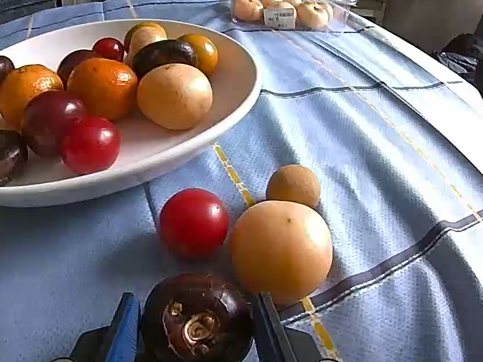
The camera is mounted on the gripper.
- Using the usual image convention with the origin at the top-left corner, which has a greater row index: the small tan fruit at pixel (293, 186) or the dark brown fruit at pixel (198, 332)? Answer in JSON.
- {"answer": "the dark brown fruit"}
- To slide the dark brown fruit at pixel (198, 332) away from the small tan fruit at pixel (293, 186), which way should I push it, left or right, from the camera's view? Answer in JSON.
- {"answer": "left"}
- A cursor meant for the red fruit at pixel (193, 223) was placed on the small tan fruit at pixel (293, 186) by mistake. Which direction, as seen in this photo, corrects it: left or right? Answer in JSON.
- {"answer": "left"}
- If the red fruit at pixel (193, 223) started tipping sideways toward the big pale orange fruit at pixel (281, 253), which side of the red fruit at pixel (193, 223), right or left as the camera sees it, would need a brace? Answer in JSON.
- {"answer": "right"}
